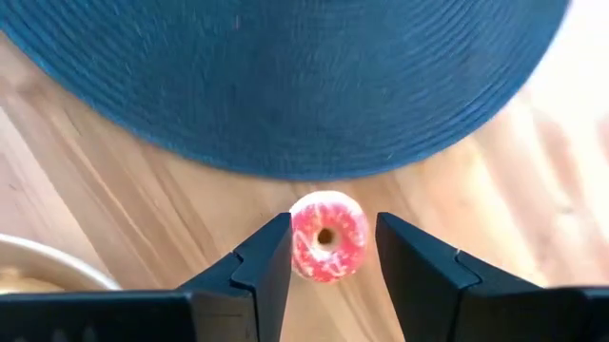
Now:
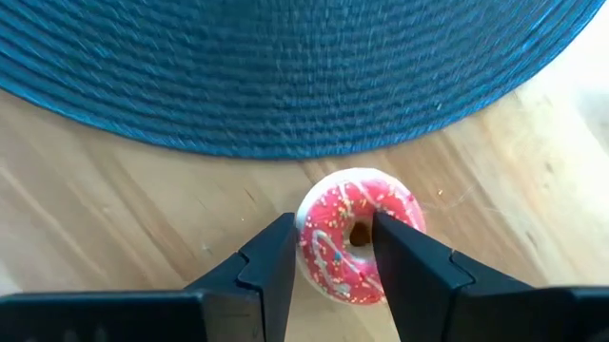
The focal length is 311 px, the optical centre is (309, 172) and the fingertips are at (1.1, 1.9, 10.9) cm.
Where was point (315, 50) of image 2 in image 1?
[310, 108]
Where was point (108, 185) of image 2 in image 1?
[159, 185]
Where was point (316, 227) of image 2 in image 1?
[296, 229]
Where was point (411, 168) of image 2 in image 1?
[367, 194]
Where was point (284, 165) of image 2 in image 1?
[279, 182]
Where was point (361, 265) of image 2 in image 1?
[323, 255]
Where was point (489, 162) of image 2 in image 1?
[421, 197]
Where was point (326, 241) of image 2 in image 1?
[302, 239]
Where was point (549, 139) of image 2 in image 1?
[465, 184]
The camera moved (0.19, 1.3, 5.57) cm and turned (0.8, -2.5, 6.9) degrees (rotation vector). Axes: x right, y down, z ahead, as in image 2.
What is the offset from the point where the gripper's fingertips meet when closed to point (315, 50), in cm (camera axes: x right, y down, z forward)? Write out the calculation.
Match in image 1: (310, 108)
Lens distortion: small
Corrected for the turn = (310, 108) rotated by (-0.8, 2.5, -6.9) degrees = (316, 112)
Parallax in y = 112 − 50 = 62 px
Pixels from centre = 112 − 172 = -60 px
Depth = (focal length × move down − pixels from centre × move ahead) / parallax = (311 × 1.3 − (-60) × 5.57) / 62 = (404.3 − (-334.2)) / 62 = 738.5 / 62 = 11.9 cm
Right of the camera = (x − centre x) × depth / focal length = (315 − 309) × 11.9 / 311 = 0.2 cm
Down from the camera = (y − centre y) × depth / focal length = (50 − 172) × 11.9 / 311 = -4.7 cm
From the fingertips = (right, down, depth) − fingertips = (0.2, -4.7, 11.9) − (1.1, 1.9, 10.9) = (-0.9, -6.6, 1.0) cm
Between the fingers? no
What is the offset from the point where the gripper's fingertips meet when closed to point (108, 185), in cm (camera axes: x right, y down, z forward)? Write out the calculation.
Match in image 1: (159, 185)
Lens distortion: small
Corrected for the turn = (159, 185) rotated by (-0.8, 2.5, -6.9) degrees = (178, 206)
Parallax in x = 178 − 108 = 70 px
Pixels from centre = 178 − 309 = -131 px
Depth = (focal length × move right − pixels from centre × move ahead) / parallax = (311 × 0.19 − (-131) × 5.57) / 70 = (59.09 − (-729.67)) / 70 = 788.76 / 70 = 11.3 cm
Right of the camera = (x − centre x) × depth / focal length = (108 − 309) × 11.3 / 311 = -7.3 cm
Down from the camera = (y − centre y) × depth / focal length = (185 − 172) × 11.3 / 311 = 0.5 cm
From the fingertips = (right, down, depth) − fingertips = (-7.3, 0.5, 11.3) − (1.1, 1.9, 10.9) = (-8.4, -1.4, 0.4) cm
Between the fingers? no
